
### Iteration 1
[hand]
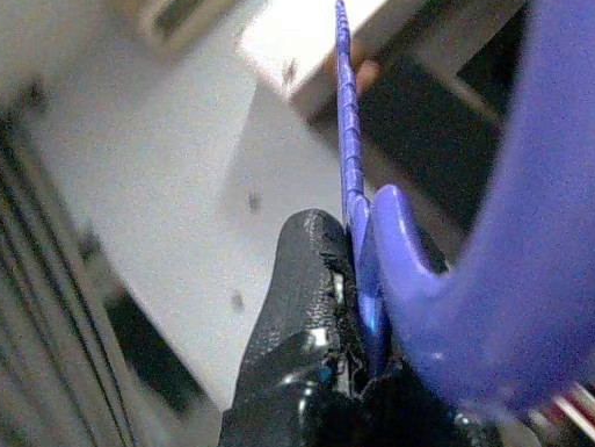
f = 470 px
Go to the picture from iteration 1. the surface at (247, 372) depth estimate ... 6.6cm.

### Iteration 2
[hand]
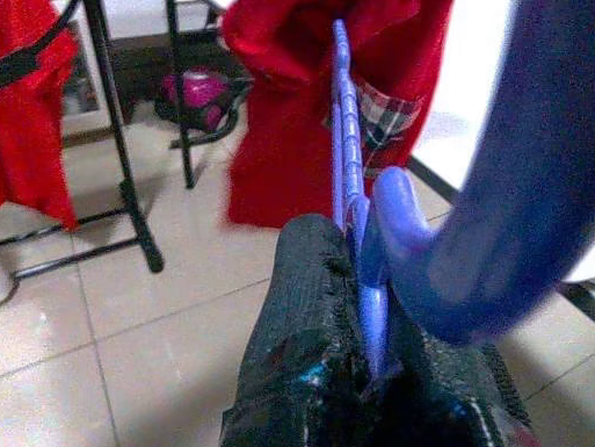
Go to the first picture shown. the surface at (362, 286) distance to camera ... 7.2cm.
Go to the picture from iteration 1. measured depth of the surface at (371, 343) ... 6.7cm.
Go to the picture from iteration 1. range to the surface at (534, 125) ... 5.6cm.
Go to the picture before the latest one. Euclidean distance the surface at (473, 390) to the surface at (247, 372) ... 3.0cm.
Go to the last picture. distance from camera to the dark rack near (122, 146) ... 112.2cm.
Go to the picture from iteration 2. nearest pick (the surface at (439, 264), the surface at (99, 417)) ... The surface at (439, 264).
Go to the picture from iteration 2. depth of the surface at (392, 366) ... 6.5cm.
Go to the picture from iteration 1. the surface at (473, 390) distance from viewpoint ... 5.8cm.
